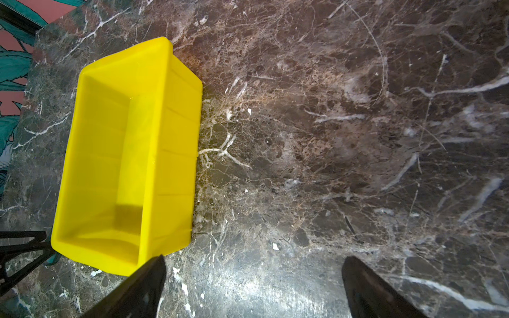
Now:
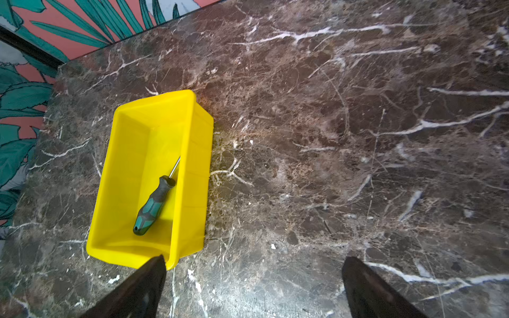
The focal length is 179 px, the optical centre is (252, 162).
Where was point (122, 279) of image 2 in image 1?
[104, 273]
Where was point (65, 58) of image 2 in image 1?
[43, 22]
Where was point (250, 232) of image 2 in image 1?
[247, 226]
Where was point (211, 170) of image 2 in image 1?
[199, 148]
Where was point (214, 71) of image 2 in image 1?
[203, 20]
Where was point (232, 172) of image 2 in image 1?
[225, 150]
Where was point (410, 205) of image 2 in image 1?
[482, 199]
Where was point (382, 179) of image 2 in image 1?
[437, 160]
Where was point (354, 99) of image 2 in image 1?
[396, 44]
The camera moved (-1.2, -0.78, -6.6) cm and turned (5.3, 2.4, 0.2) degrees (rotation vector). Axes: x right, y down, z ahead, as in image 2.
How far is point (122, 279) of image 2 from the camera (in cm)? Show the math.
Same point in image 1: (104, 273)
Lens distortion: small, but non-square pixels can throw off triangulation
Estimated depth: about 32.9 cm
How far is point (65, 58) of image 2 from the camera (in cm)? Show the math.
Same point in image 1: (43, 22)
Lens distortion: small, but non-square pixels can throw off triangulation
Estimated depth: about 60.6 cm
